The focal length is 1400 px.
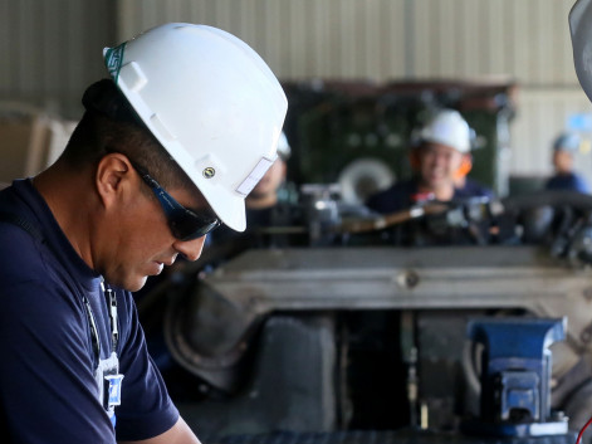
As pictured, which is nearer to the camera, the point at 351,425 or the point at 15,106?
the point at 351,425

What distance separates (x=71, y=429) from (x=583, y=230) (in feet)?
9.96

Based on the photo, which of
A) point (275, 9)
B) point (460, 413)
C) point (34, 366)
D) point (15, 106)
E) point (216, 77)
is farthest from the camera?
point (275, 9)

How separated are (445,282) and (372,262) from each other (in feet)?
0.78

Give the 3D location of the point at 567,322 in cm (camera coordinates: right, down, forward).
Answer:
(85, 32, 439)

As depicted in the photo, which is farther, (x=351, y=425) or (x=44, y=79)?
(x=44, y=79)

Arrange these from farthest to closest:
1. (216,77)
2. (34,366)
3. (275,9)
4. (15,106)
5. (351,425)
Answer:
1. (275,9)
2. (15,106)
3. (351,425)
4. (216,77)
5. (34,366)

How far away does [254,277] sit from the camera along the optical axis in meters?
4.39

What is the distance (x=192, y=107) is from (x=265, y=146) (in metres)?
0.13

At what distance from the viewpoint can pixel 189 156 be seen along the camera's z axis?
179 cm

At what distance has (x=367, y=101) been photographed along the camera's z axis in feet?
32.3

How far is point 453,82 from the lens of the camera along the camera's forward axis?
9945 millimetres

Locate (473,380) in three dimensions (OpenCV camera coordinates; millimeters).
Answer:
(498, 445, 3920)

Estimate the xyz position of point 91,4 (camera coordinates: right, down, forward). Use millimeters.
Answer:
(-2053, -2175, 14037)

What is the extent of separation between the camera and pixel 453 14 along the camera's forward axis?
14.0m

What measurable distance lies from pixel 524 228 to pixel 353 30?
380 inches

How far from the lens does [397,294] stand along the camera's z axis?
440 cm

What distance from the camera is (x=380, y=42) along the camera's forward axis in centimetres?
1400

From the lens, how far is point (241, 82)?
1.84 m

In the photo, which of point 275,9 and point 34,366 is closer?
point 34,366

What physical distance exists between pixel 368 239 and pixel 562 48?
9.77 metres

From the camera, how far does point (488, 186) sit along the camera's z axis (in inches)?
379

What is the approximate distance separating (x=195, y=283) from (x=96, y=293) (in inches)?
103
